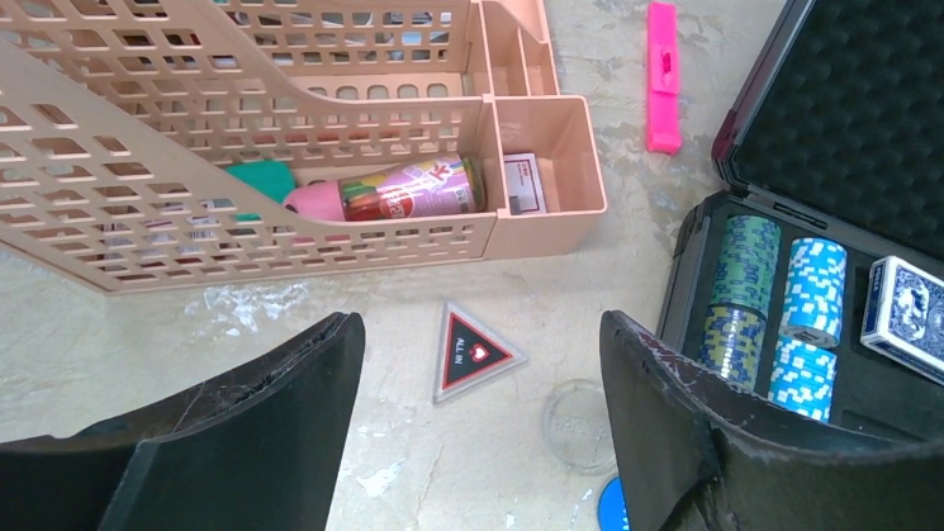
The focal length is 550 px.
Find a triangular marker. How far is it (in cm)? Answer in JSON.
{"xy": [479, 356], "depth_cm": 37.2}
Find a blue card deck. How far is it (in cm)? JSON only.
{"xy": [935, 328], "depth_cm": 36.7}
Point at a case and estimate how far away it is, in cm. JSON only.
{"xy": [874, 147], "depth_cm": 40.1}
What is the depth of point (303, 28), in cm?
37.7
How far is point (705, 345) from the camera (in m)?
0.353
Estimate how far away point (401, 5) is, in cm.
37.1
